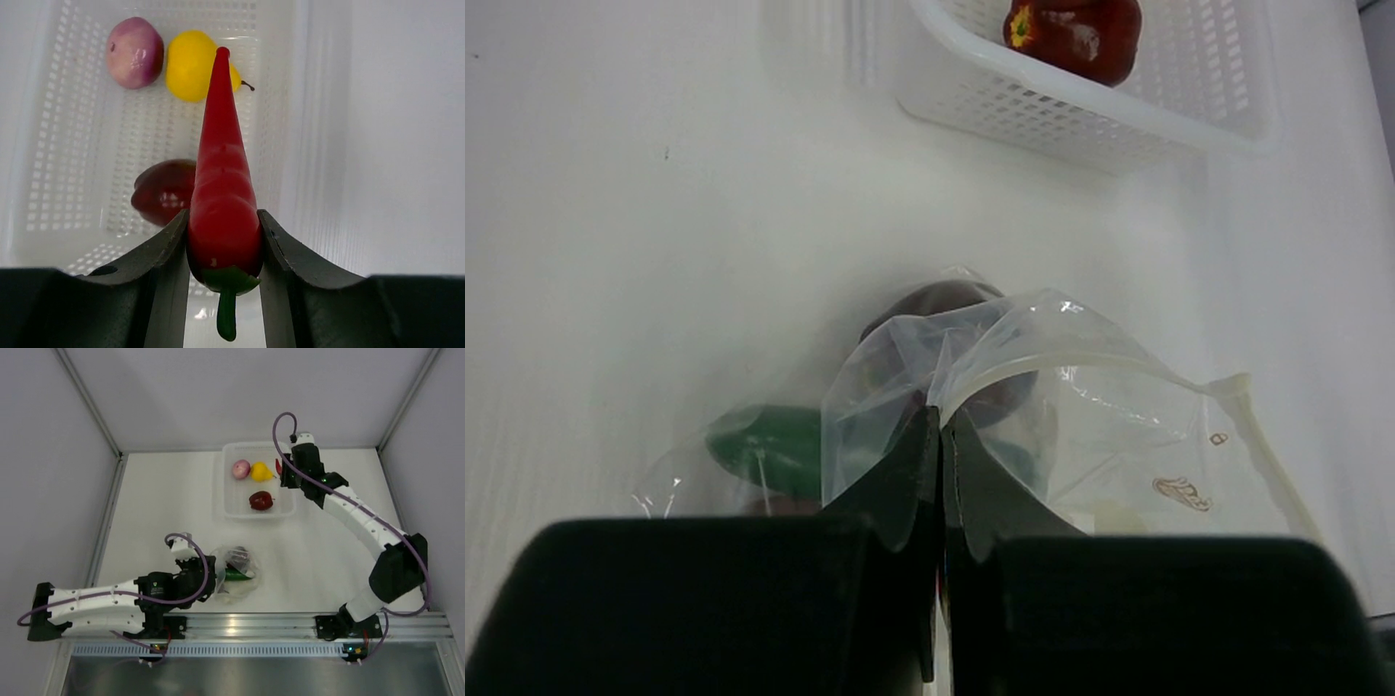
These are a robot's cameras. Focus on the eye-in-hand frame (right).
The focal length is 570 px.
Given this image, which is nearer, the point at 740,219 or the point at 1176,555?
the point at 1176,555

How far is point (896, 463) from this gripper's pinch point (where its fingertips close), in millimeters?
48

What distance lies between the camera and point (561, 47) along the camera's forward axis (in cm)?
27.0

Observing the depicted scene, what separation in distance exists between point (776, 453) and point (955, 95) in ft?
0.711

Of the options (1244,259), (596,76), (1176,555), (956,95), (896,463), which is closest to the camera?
(1176,555)

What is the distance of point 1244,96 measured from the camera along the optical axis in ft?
1.220

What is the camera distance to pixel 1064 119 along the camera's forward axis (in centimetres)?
33.2

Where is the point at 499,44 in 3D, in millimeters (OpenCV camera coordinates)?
(-202, -140, 259)

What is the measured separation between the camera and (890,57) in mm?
359

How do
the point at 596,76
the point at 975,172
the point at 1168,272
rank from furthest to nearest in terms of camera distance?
the point at 1168,272 → the point at 975,172 → the point at 596,76

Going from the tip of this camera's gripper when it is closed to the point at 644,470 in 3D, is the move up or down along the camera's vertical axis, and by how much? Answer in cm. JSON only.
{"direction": "down", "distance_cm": 3.5}

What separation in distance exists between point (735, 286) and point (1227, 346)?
0.371m

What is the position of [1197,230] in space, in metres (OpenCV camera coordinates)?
(0.213, -0.096, 0.461)

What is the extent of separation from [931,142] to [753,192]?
12.1 centimetres

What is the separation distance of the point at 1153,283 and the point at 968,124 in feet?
0.595

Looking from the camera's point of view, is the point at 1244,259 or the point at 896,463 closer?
the point at 896,463

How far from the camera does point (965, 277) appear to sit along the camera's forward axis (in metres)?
0.348

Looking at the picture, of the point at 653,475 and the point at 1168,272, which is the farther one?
the point at 1168,272

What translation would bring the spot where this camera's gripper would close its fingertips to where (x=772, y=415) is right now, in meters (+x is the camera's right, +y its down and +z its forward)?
(-0.080, 0.013, 0.123)

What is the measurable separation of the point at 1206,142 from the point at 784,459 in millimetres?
287

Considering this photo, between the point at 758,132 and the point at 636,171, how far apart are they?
66mm

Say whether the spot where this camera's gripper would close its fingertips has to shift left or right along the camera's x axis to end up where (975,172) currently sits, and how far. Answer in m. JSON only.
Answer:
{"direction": "right", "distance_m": 0.024}

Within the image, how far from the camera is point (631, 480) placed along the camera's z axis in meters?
0.247

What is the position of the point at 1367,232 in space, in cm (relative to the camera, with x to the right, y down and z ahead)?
(45.2, -12.3, 59.0)

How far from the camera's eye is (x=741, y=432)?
0.860 feet

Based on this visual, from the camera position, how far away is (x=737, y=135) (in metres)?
0.301

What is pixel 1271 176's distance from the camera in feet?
1.734
